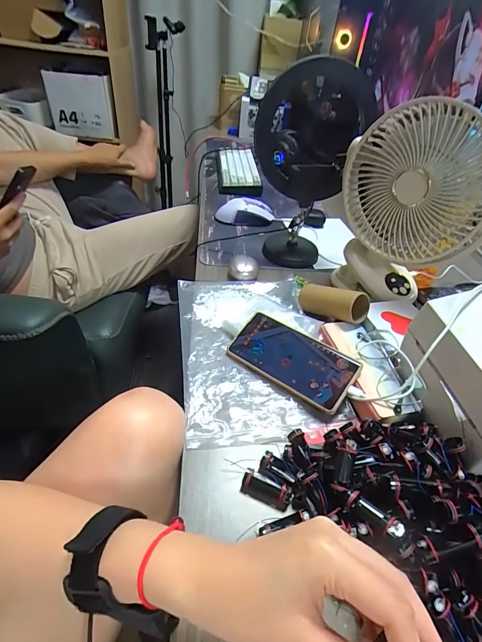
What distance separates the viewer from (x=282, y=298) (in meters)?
0.583

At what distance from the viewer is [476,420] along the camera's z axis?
0.317 metres

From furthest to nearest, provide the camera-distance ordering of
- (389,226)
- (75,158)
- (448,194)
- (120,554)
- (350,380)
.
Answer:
(75,158) → (389,226) → (448,194) → (350,380) → (120,554)

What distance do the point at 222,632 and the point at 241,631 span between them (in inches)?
0.45

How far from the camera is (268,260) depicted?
2.179 feet

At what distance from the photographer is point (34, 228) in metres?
1.068

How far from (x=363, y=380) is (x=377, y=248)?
0.223 meters

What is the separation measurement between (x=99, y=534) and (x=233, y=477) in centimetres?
15.1

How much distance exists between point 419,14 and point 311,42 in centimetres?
73.9

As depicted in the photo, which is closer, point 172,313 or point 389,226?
point 389,226

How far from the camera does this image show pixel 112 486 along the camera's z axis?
0.307m

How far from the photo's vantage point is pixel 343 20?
1102 millimetres

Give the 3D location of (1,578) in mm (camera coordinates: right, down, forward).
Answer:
(-169, 183, 244)

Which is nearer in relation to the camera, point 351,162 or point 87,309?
point 351,162

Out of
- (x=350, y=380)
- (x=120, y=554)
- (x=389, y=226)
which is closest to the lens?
(x=120, y=554)

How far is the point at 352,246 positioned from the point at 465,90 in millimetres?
292

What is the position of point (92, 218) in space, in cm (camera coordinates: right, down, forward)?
(-54.2, -36.7, 133.3)

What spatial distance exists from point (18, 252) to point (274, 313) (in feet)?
2.811

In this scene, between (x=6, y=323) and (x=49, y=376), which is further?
(x=49, y=376)

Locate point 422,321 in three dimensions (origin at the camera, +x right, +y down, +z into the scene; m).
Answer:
(0.209, 0.002, 0.402)

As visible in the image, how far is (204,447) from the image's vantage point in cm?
37.0

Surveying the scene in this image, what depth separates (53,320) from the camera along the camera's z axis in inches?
29.14

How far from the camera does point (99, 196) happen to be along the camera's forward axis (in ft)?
4.479
